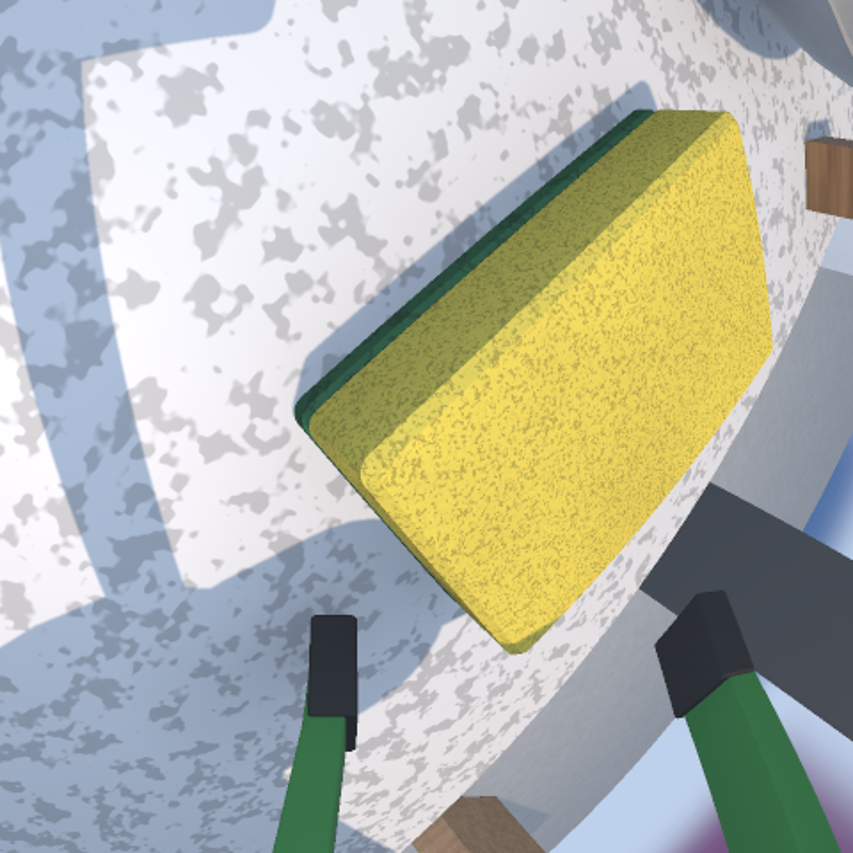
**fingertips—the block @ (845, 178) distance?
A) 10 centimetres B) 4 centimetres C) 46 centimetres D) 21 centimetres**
D) 21 centimetres

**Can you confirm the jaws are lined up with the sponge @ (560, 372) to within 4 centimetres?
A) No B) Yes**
A) No

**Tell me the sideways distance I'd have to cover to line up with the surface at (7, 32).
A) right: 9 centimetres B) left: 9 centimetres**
B) left: 9 centimetres

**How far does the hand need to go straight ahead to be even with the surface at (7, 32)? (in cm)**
2 centimetres

